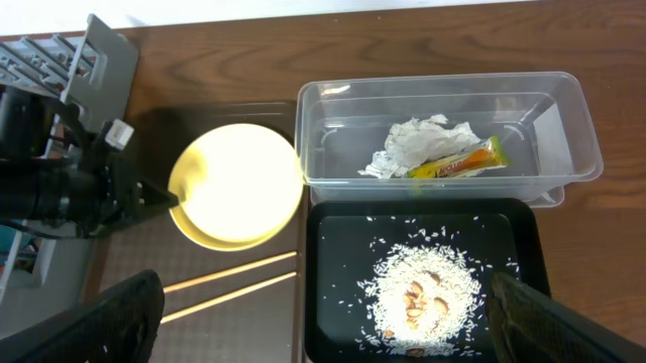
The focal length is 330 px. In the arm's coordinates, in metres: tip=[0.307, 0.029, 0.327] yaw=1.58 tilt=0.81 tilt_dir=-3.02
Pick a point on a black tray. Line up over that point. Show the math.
Black tray: pixel (497, 236)
Where the gripper would land: (354, 306)
Offset right in the picture ~ 0.182 m
Offset up in the picture ~ 0.081 m
Picture right, in the arm's axes = (cos(yaw), sin(yaw)) = (cos(1.58), sin(1.58)) = (-0.009, 1.000)
Picture up, in the arm's axes = (-sin(yaw), cos(yaw)) = (-1.000, -0.009)
Move = offset right * picture right + offset up * picture up = 0.182 * (-0.009, 1.000) + 0.081 * (-1.000, -0.009) = (-0.083, 0.181) m
Target = tip + move = (0.307, 0.029) + (-0.083, 0.181) = (0.224, 0.210) m
Distance to move = sqrt((-0.083)**2 + 0.181**2) = 0.199 m
Lined up to begin with (within 0.02 m)? 0.199 >= 0.02, so no
